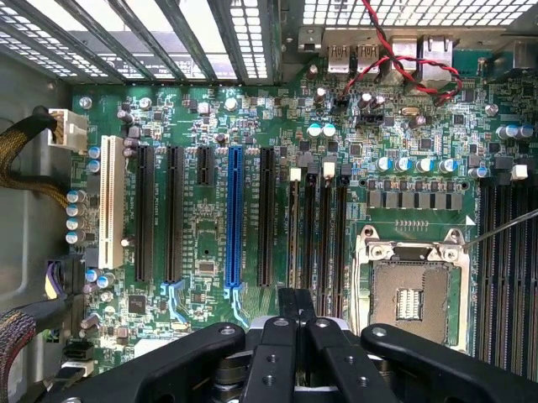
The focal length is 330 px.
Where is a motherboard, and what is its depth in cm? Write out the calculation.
Location: (221, 196)
Endpoints: (70, 220), (531, 205)
Span in pixels = √((531 - 70)² + (220 - 205)²) = 461 px
True span ≈ 30.2 cm
Distance = focal length × true span / span in pixels = 330 × 30.2 / 461 = 21.6 cm
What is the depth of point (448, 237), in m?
0.21
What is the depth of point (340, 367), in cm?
8.2
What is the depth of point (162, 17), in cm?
14.2
